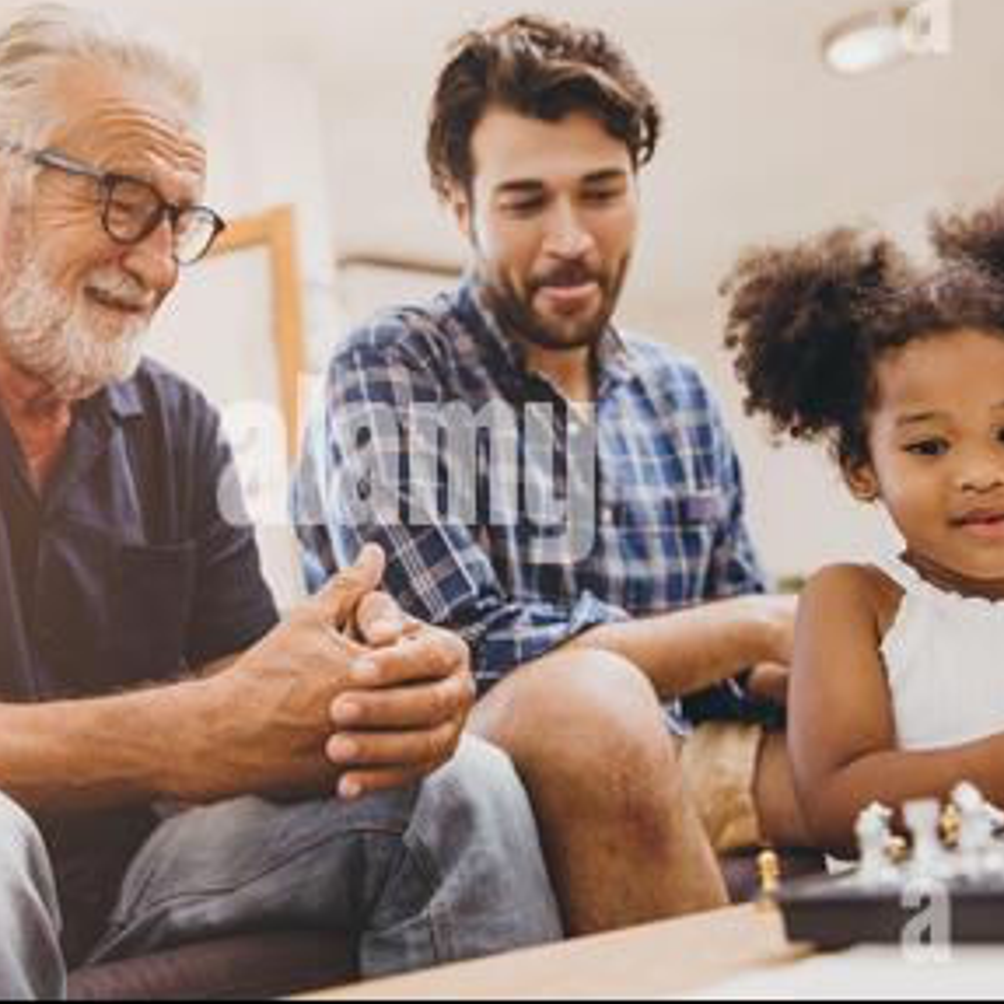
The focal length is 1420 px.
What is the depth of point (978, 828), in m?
0.553
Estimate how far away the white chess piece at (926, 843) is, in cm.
53.7
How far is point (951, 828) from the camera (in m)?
0.758
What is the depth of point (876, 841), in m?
0.561
